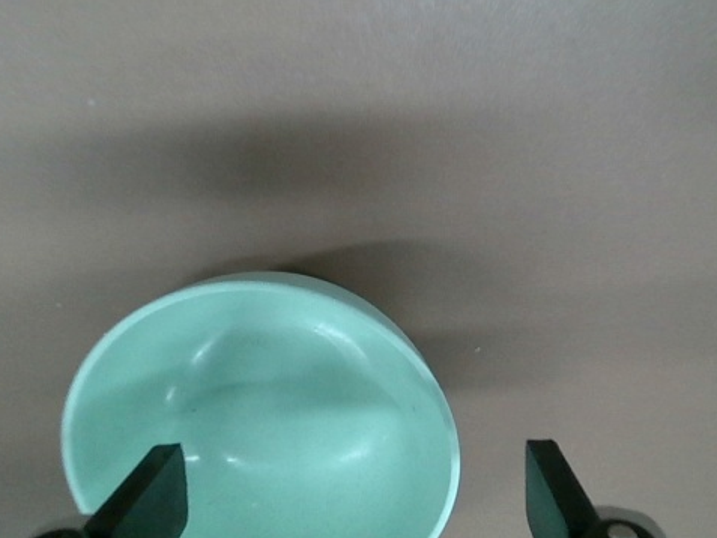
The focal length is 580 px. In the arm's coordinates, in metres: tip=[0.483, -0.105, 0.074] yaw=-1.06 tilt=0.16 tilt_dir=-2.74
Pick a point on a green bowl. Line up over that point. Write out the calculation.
Green bowl: pixel (305, 411)
Spot straight below the gripper: (367, 355)
Error right in the picture ≈ -0.026 m
Error up in the picture ≈ -0.026 m
Picture right, in the arm's axes = (cos(yaw), sin(yaw)) = (cos(-1.06), sin(-1.06)) = (0.489, -0.872)
Picture up, in the arm's axes = (-sin(yaw), cos(yaw)) = (0.872, 0.489)
Move = error right * picture right + error up * picture up = -0.026 * (0.489, -0.872) + (-0.026) * (0.872, 0.489) = (-0.035, 0.010) m
Target = tip + move = (0.483, -0.105) + (-0.035, 0.010) = (0.448, -0.095) m
Distance to move = sqrt((-0.035)^2 + 0.010^2) = 0.036 m
Lined up before moving (within 0.02 m)? 0.036 >= 0.02, so no
